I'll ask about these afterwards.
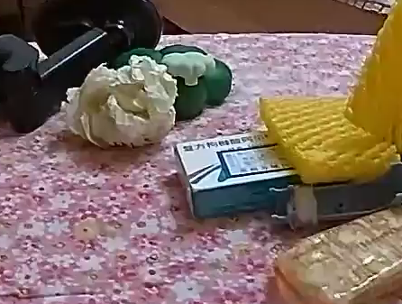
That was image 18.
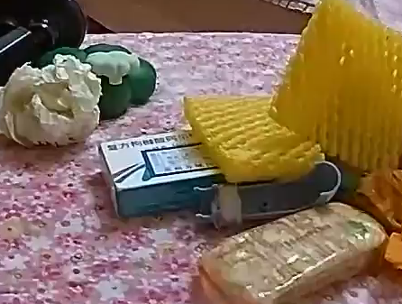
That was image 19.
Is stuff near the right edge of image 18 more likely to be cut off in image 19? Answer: No
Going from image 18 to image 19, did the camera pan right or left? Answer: Right
